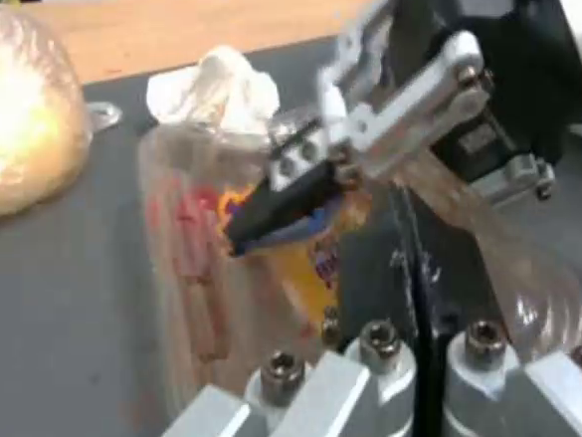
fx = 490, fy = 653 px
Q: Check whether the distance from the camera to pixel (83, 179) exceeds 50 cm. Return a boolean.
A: False
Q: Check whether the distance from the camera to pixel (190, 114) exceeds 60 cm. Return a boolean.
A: False
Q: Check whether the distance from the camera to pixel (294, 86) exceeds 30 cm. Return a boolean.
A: True
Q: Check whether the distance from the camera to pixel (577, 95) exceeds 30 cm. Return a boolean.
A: False
